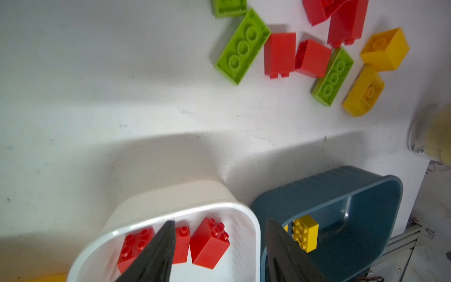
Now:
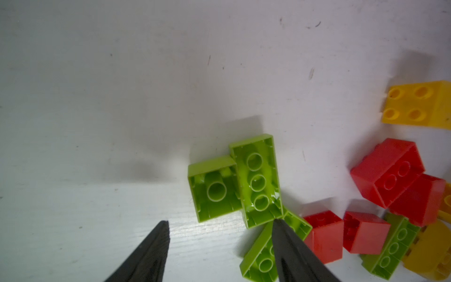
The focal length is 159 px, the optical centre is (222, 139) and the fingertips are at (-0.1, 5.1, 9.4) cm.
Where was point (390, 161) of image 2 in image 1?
out of view
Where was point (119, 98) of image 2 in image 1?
out of view
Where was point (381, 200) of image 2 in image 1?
[323, 12]
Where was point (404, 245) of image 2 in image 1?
[341, 78]
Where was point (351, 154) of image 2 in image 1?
out of view
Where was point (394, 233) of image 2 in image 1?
[334, 60]
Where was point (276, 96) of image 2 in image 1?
out of view
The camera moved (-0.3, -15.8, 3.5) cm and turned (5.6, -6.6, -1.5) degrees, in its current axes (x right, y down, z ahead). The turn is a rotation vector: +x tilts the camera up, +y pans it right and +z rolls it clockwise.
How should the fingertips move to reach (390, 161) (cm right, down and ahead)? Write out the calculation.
Same point in image 1: out of view, so can't triangulate
Estimated depth: about 13.1 cm
Right of the camera = (x - centre x) * depth / focal length = (390 - 222) * 13.1 / 159 = 13.8 cm
Down from the camera = (y - centre y) * depth / focal length = (161 - 139) * 13.1 / 159 = 1.8 cm
Offset = (right, down, depth) - fingertips = (13.8, 1.8, 13.1) - (-0.1, 5.1, 9.4) = (13.9, -3.3, 3.7) cm
Would closing now pinch that exact spot? no
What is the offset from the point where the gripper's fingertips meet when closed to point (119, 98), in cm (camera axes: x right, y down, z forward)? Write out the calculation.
Same point in image 1: out of view, so can't triangulate
Estimated depth: about 10.5 cm
Right of the camera: about -6.8 cm
Down from the camera: about -2.5 cm
Offset = (right, down, depth) - fingertips = (-6.8, -2.5, 10.5) - (-0.1, 5.1, 9.4) = (-6.7, -7.6, 1.1) cm
Would closing now pinch that exact spot? no
